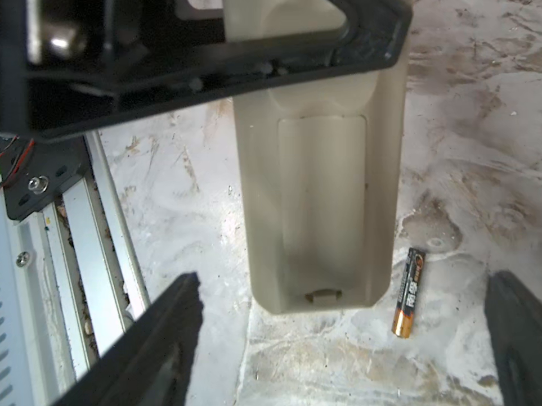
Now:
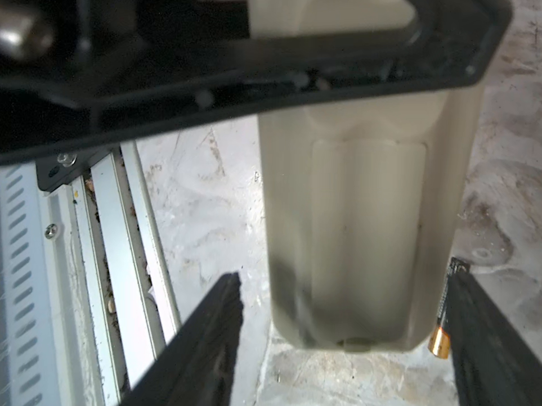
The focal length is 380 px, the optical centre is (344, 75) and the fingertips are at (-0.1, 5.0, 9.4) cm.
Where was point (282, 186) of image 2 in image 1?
[256, 161]
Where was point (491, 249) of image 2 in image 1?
[443, 238]
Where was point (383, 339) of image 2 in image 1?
[346, 287]
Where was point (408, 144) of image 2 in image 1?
[351, 117]
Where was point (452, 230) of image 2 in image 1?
[394, 206]
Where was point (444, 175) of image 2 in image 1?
[382, 142]
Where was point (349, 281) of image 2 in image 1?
[314, 235]
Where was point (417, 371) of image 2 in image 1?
[383, 353]
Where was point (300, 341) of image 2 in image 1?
[279, 299]
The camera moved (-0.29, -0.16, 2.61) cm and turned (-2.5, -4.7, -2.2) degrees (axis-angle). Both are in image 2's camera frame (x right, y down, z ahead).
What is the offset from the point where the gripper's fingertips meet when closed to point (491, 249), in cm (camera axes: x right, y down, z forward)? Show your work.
Match in image 1: (443, 238)
Lens distortion: small
With the camera's turn undone = (443, 238) rotated by (2.5, 4.7, 2.2) degrees = (469, 227)
Shift in x = 469 - 491 = -22 px
Pixels from centre = 469 - 344 = 125 px
Depth = (focal length * move right - pixels from centre * move ahead) / shift = (380 * (-0.29) - 125 * 2.61) / (-22) = (-110.2 - 326.25) / (-22) = -436.45 / (-22) = 19.8 cm
Right of the camera ~ 7.7 cm
Down from the camera ~ 8.5 cm
Offset = (right, down, depth) - fingertips = (7.7, 8.5, 19.8) - (-0.1, 5.0, 9.4) = (7.8, 3.5, 10.4) cm
Would closing now pinch that exact spot? no
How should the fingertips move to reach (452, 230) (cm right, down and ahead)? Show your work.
Match in image 1: (394, 206)
Lens distortion: small
With the camera's turn undone = (394, 206) rotated by (2.5, 4.7, 2.2) degrees = (420, 192)
Shift in y = 192 - 230 = -38 px
Pixels from centre = 192 - 75 = 117 px
Depth = (focal length * move down - pixels from centre * move ahead) / shift = (380 * (-0.16) - 117 * 2.61) / (-38) = (-60.8 - 305.37) / (-38) = -366.17 / (-38) = 9.6 cm
Right of the camera ~ 2.7 cm
Down from the camera ~ 3.7 cm
Offset = (right, down, depth) - fingertips = (2.7, 3.7, 9.6) - (-0.1, 5.0, 9.4) = (2.8, -1.3, 0.2) cm
Would closing now pinch that exact spot? maybe
